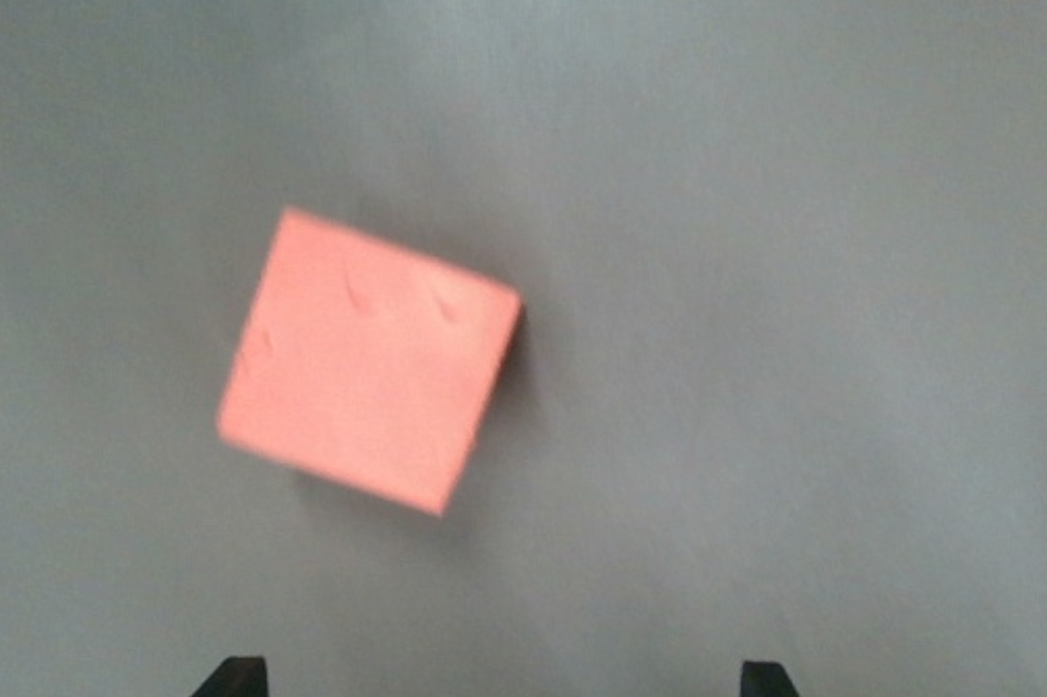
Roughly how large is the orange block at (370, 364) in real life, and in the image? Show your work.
Physical size: about 6.3 cm
Edge pixels: (247, 321), (485, 405)
Size in pixels = sqrt((485 - 247)^2 + (405 - 321)^2) = 252 px
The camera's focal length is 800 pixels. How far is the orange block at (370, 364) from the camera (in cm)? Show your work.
Depth = focal length * physical size / size in pixels = 800 * 6.3 / 252 = 20.0 cm
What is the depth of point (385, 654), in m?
0.276
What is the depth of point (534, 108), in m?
0.251
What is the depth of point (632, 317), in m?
0.261
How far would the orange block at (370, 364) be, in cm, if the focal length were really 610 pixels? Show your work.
Depth = focal length * physical size / size in pixels = 610 * 6.3 / 252 = 15.2 cm
